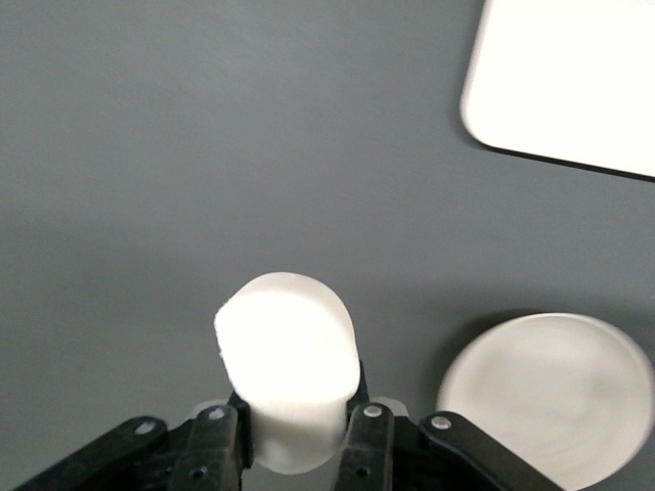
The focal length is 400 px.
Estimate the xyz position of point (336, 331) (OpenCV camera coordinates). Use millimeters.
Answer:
(2, 25, 121)

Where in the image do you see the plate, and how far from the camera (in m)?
(548, 394), 0.402 m

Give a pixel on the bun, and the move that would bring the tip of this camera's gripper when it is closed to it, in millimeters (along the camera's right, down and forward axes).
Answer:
[290, 362], offset (-2, -28, -44)

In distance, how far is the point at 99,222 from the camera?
398mm

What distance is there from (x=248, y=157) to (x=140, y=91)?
116 millimetres

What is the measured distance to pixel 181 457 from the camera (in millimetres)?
93

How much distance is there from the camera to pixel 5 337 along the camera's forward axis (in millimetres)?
433

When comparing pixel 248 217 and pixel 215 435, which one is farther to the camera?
pixel 248 217

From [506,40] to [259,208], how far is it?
0.264 m

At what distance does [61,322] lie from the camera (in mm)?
425

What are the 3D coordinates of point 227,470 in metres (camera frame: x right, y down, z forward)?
(-0.023, 0.050, 0.089)

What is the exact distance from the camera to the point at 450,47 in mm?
344

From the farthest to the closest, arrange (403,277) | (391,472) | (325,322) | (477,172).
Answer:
(403,277)
(477,172)
(325,322)
(391,472)

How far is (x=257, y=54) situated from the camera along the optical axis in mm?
355

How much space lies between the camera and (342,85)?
0.356m

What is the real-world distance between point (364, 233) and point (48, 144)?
1.051 feet

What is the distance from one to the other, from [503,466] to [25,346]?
51.2 cm

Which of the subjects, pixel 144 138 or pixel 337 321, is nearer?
pixel 337 321

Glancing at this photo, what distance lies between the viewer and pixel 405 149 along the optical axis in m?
0.365
